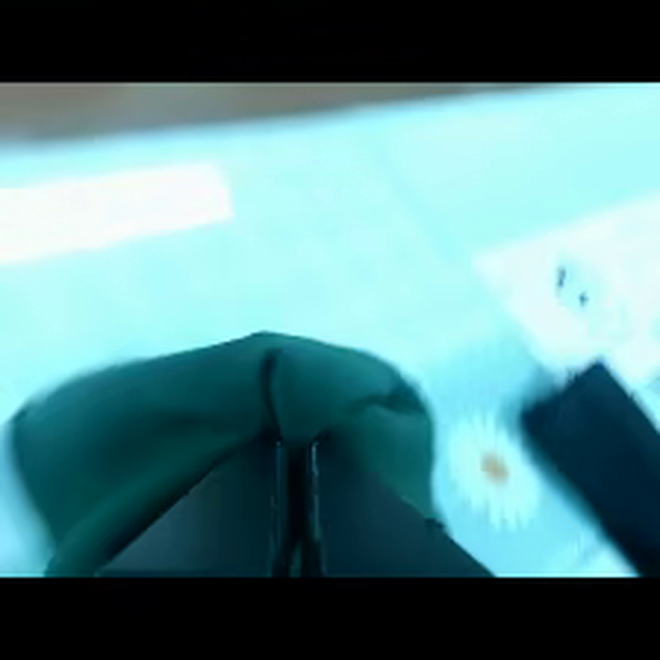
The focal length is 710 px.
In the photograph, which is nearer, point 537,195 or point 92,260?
point 92,260

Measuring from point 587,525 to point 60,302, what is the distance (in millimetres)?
565

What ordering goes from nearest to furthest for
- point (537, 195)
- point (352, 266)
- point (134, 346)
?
point (134, 346)
point (352, 266)
point (537, 195)

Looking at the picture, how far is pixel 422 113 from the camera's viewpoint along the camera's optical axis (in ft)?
3.354

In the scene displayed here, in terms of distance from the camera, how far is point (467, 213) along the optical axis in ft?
3.075

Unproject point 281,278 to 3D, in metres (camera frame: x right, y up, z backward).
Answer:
(-0.027, 0.065, -0.731)

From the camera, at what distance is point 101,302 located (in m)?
0.616

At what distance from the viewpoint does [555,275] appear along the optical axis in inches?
37.31

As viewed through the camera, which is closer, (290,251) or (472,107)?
(290,251)

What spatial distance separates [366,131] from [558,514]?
535 mm

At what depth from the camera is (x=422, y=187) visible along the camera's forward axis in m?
0.925

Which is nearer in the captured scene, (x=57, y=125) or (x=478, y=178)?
(x=57, y=125)

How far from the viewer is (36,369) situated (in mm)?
552

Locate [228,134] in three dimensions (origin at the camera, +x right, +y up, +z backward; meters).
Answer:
(-0.091, 0.238, -0.812)

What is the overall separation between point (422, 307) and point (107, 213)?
0.354 meters

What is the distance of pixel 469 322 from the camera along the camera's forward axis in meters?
0.822

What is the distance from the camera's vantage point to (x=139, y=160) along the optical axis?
737 mm

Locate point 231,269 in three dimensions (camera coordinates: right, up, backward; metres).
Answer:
(-0.076, 0.072, -0.707)

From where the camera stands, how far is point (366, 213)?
84.7 cm

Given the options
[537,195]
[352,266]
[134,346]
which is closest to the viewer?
[134,346]

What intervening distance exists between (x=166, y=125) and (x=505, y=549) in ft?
1.823

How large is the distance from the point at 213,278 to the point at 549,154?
0.680 meters

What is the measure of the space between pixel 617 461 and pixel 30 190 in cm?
61.9
